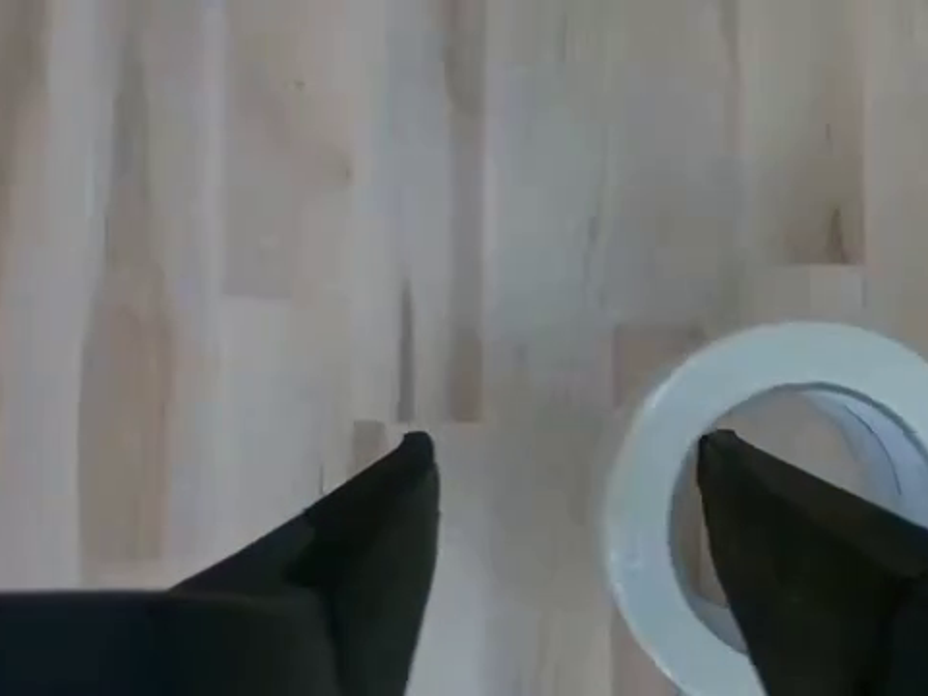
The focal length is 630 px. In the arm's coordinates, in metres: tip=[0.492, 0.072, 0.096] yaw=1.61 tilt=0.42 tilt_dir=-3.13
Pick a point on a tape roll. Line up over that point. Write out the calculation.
Tape roll: at (901, 414)
Going straight down, the gripper lands at: (539, 422)
Offset right in the picture ≈ 0.103 m
Offset up in the picture ≈ 0.005 m
Picture right, in the arm's axes = (cos(yaw), sin(yaw)) = (cos(1.61), sin(1.61)) = (-0.039, 0.999)
Picture up, in the arm's axes = (-sin(yaw), cos(yaw)) = (-0.999, -0.039)
Move = offset right × picture right + offset up × picture up = 0.103 × (-0.039, 0.999) + 0.005 × (-0.999, -0.039) = (-0.009, 0.103) m
Target = tip + move = (0.492, 0.072) + (-0.009, 0.103) = (0.483, 0.175) m
Length of the move = √((-0.009)² + 0.103²) = 0.103 m
Lined up to begin with (within 0.02 m)? 0.103 ≥ 0.02, so no
